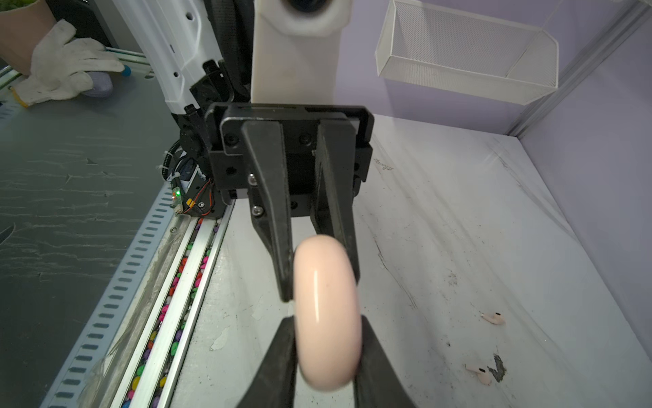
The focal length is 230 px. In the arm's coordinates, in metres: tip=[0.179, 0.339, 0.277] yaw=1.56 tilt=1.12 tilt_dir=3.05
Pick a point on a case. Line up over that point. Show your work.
Case: pixel (326, 282)
Going straight down, the gripper lands at: (323, 329)
Offset right in the picture: about -0.005 m
Offset up in the picture: about 0.007 m
Picture right, in the arm's axes = (cos(yaw), sin(yaw)) = (cos(1.56), sin(1.56)) = (0.011, 1.000)
Picture up, in the arm's axes = (-sin(yaw), cos(yaw)) = (-1.000, 0.011)
Move = offset right * picture right + offset up * picture up = -0.005 * (0.011, 1.000) + 0.007 * (-1.000, 0.011) = (-0.007, -0.005) m
Goal = tip + move = (0.179, 0.339) + (-0.007, -0.005) = (0.172, 0.334) m
Distance to move = sqrt((-0.007)^2 + (-0.005)^2) = 0.009 m
Lined up already (within 0.02 m)? 0.009 < 0.02, so yes
